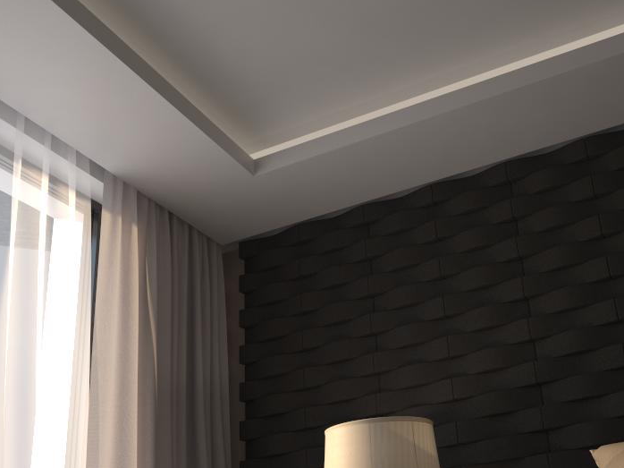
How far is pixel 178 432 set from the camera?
12.5 ft

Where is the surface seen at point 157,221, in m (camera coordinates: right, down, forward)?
(-0.74, -0.06, 4.07)

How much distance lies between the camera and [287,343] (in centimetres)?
414

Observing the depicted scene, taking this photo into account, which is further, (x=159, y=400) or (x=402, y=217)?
(x=402, y=217)

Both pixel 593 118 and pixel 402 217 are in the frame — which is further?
pixel 402 217

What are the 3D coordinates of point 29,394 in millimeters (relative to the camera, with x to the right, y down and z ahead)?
(-1013, 587, 3089)

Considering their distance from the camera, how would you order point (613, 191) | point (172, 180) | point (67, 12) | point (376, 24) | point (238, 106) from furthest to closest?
point (172, 180) → point (238, 106) → point (613, 191) → point (376, 24) → point (67, 12)

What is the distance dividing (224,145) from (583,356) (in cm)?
183

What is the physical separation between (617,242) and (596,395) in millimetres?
688

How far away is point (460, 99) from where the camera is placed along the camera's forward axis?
332 centimetres

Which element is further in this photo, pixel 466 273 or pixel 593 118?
pixel 466 273

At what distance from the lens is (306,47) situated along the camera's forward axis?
3.24m

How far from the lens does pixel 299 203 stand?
412 centimetres

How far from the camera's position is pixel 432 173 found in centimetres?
385

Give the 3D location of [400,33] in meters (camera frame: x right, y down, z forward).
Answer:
(0.35, -0.80, 3.15)

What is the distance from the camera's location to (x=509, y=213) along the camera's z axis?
3631mm

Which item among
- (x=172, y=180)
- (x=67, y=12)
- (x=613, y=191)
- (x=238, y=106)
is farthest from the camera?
(x=172, y=180)

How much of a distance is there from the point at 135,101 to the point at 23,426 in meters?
1.28

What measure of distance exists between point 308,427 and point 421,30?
196cm

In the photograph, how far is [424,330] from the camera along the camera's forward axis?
370 centimetres

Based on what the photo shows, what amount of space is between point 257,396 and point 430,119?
172 centimetres

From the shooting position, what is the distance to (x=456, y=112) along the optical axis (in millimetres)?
3348

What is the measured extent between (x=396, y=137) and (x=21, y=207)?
5.06ft
